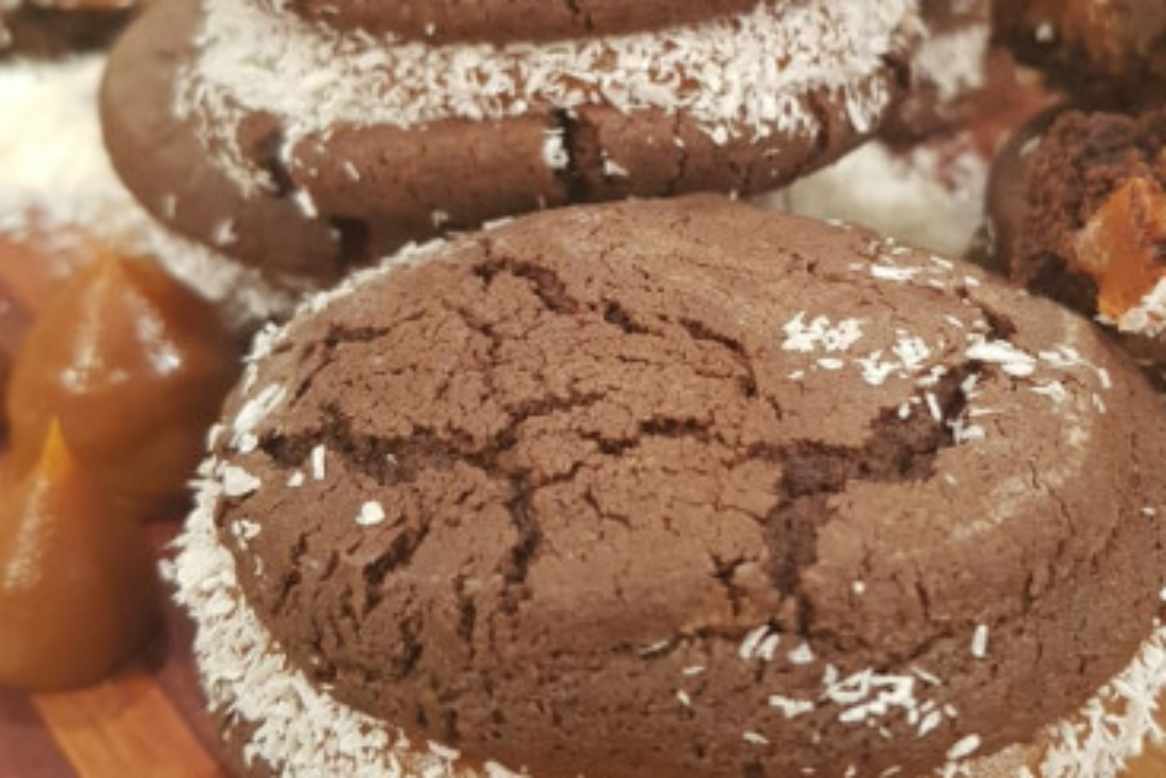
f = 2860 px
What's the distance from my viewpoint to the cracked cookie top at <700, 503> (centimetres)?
21.1 centimetres
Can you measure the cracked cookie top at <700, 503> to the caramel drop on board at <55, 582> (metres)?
0.062 metres
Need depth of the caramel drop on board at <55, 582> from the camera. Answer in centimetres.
24.0 centimetres
